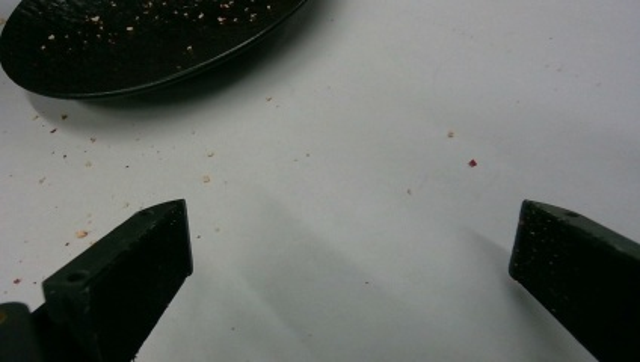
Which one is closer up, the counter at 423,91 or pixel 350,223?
Pixel 350,223
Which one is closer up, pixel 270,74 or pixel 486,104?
Pixel 486,104
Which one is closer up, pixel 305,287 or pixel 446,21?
Pixel 305,287
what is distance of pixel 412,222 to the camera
11.7 cm
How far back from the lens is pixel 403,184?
12.6 cm
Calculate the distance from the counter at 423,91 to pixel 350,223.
7.3 cm
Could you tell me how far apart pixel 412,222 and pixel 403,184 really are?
1.6 cm
